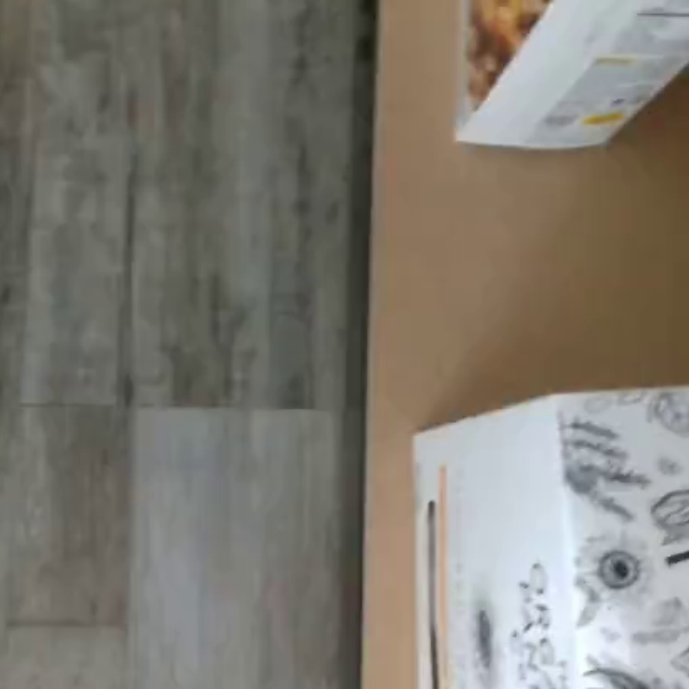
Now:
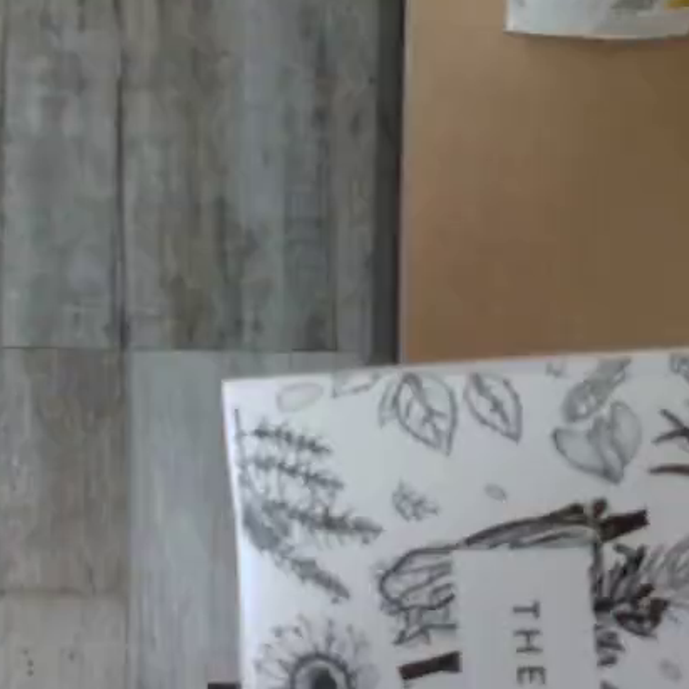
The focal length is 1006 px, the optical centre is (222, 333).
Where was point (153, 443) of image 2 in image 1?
[153, 491]
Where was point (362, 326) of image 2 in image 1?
[339, 389]
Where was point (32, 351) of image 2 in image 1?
[48, 407]
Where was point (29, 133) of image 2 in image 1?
[51, 220]
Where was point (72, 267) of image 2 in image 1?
[86, 335]
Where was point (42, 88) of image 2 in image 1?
[65, 182]
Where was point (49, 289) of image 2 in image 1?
[65, 354]
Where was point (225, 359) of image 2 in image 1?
[217, 415]
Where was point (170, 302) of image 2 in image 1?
[170, 366]
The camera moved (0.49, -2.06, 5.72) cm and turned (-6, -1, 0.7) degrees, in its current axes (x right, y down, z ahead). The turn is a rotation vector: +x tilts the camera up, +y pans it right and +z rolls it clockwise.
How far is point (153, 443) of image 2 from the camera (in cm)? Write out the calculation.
In image 1: (153, 491)
Lens distortion: small
Corrected for the turn = (153, 491) rotated by (6, 1, -0.7) degrees = (173, 385)
Disparity in y = 385 − 443 = -58 px
Pixels from centre = 385 − 333 = 52 px
Depth = (focal length × move down − pixels from centre × move ahead) ÷ disparity = (1006 × (-2.06) − 52 × 5.72) ÷ (-58) = (-2072.36 − 297.44) ÷ (-58) = -2369.8 ÷ (-58) = 40.9 cm
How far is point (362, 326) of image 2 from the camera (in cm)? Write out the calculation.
In image 1: (339, 389)
Lens distortion: small
Corrected for the turn = (339, 389) rotated by (6, 1, -0.7) degrees = (357, 282)
Disparity in y = 282 − 326 = -44 px
Pixels from centre = 282 − 333 = -51 px
Depth = (focal length × move down − pixels from centre × move ahead) ÷ disparity = (1006 × (-2.06) − (-51) × 5.72) ÷ (-44) = (-2072.36 − (-291.72)) ÷ (-44) = -1780.64 ÷ (-44) = 40.5 cm
